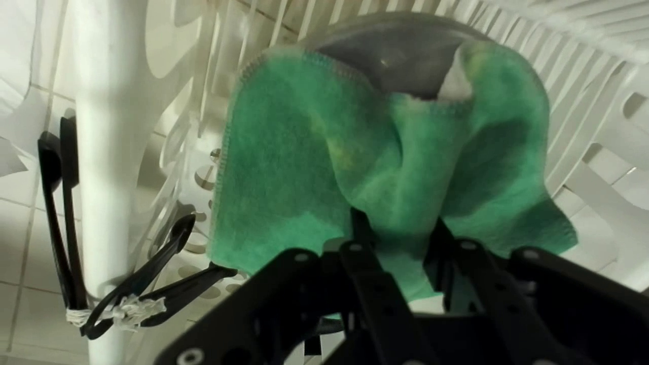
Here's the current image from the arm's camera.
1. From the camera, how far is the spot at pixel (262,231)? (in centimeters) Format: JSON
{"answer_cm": 16.5}
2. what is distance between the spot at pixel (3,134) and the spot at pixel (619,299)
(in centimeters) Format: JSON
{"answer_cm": 34.1}
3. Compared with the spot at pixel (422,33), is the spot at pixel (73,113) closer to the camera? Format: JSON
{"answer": false}
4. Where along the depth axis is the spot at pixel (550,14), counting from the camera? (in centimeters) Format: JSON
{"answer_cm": 22.3}
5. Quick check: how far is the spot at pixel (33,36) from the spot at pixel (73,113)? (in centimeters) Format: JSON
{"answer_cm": 5.3}
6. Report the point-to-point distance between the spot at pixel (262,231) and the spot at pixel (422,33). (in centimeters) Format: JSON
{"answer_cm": 10.3}
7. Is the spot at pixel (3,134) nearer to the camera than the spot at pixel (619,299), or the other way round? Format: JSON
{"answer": "spot at pixel (619,299)"}
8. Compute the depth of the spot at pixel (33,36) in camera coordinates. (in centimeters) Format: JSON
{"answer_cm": 22.4}
